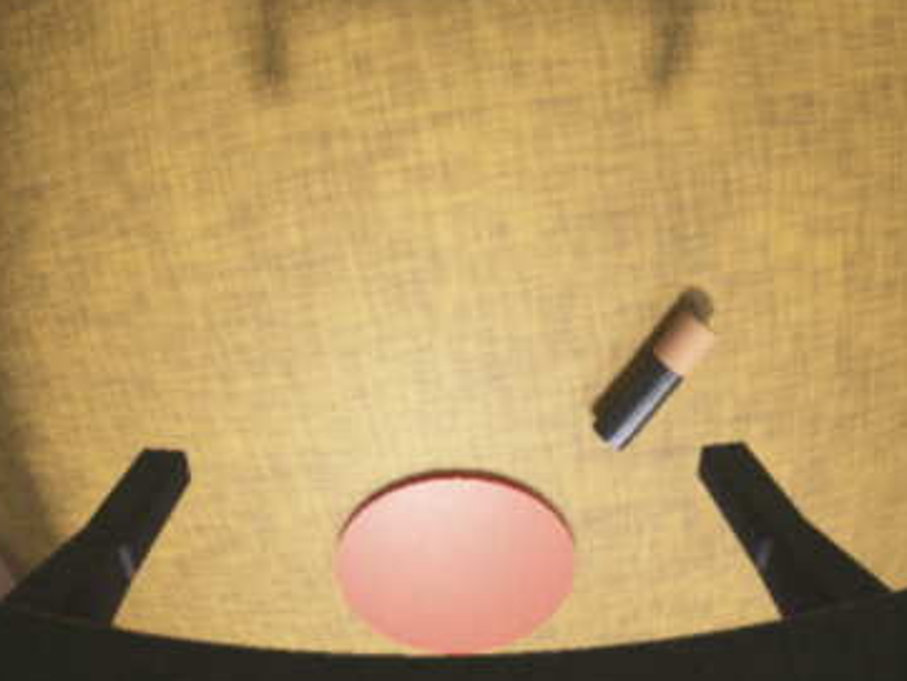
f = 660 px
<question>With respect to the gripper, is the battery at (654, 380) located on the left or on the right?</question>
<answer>right</answer>
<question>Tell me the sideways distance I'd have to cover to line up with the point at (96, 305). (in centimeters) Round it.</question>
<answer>left 12 centimeters</answer>
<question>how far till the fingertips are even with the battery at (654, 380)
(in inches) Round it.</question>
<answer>3 inches</answer>
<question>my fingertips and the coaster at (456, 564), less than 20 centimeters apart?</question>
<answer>yes</answer>
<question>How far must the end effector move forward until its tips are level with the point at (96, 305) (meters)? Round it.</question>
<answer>0.10 meters</answer>
